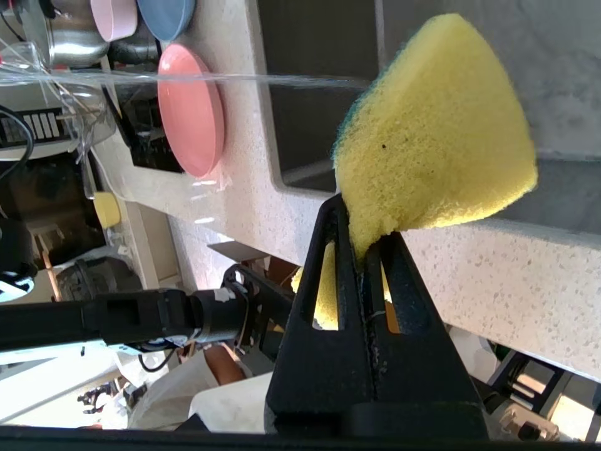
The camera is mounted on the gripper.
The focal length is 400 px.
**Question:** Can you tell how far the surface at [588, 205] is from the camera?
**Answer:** ~31.4 centimeters.

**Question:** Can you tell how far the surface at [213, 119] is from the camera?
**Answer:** ~58.1 centimeters.

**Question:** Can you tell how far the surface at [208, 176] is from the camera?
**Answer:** ~70.2 centimeters.

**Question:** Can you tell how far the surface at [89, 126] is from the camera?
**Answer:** ~110.7 centimeters.

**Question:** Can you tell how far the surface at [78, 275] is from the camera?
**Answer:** ~131.1 centimeters.

